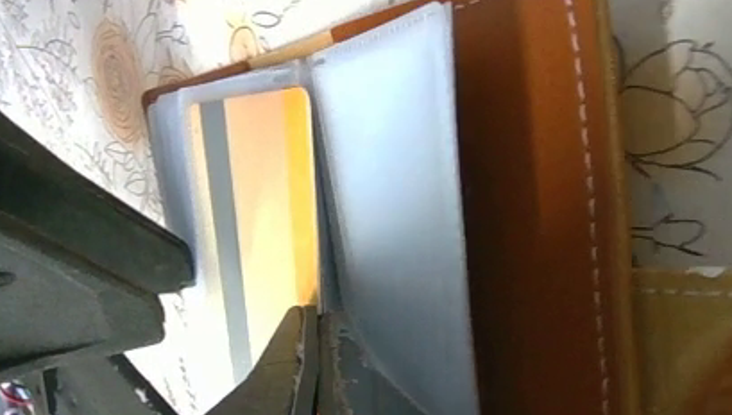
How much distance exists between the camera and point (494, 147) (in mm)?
111

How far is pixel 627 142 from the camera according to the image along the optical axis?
111mm

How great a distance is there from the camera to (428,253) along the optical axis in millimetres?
116

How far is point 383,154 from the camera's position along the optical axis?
0.397 feet

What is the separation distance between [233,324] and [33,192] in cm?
6.2

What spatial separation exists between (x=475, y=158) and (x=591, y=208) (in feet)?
0.067

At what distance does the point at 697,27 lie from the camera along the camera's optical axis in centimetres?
10.0

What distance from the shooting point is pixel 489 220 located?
11.4cm

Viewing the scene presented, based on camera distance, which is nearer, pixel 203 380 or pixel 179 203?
pixel 179 203

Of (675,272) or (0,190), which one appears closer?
(675,272)

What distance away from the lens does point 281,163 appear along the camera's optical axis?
0.146 m

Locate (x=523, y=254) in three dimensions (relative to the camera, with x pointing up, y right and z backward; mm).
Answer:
(-7, 22, -109)

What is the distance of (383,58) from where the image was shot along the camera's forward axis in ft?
0.385

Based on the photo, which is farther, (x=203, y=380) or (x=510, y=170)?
(x=203, y=380)

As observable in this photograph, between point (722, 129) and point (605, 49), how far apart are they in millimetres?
18

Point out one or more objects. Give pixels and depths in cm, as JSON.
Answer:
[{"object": "open card holder", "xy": [534, 203], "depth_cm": 10.7}]

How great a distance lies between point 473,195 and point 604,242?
0.91 inches

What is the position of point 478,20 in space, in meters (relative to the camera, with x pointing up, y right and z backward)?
(0.026, 0.016, -0.111)
